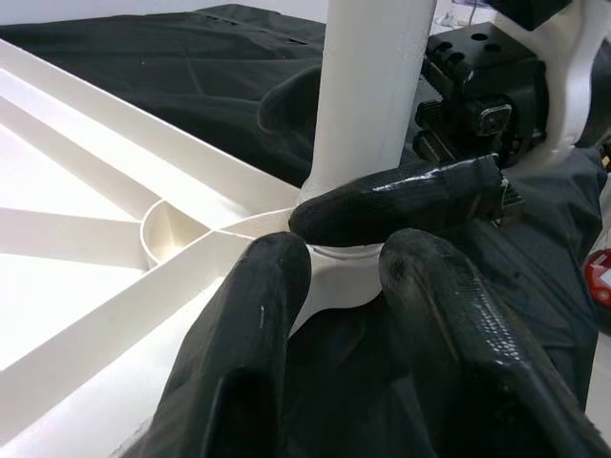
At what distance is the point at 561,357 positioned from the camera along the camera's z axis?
19.3 cm

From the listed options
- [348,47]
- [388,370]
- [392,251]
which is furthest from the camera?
[388,370]

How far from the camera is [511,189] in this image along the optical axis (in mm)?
137

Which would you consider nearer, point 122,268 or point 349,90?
point 349,90

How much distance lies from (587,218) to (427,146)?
0.646 ft

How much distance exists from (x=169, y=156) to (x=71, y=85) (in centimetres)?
10.2

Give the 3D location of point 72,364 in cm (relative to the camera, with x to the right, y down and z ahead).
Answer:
(-8.1, 4.7, 13.4)

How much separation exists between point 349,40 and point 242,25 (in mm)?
498

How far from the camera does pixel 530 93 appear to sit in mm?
135

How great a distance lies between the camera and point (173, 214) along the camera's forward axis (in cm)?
19.2

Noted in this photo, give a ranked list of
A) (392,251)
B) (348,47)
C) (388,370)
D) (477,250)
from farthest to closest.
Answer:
(477,250) → (388,370) → (348,47) → (392,251)

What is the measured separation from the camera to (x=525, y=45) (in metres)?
0.137

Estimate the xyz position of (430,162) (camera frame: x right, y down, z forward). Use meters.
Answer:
(0.042, -0.023, 0.134)

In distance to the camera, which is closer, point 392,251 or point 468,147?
point 392,251

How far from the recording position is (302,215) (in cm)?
13.7

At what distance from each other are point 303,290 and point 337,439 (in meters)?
0.086

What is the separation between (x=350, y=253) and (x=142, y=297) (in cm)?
8.3

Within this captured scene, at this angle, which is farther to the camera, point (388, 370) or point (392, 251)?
point (388, 370)

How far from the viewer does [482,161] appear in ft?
0.437

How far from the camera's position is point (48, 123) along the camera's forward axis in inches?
9.52

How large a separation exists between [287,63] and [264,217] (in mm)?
309

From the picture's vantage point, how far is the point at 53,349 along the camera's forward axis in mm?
128

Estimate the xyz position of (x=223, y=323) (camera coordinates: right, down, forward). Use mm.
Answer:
(-13, 15, 62)
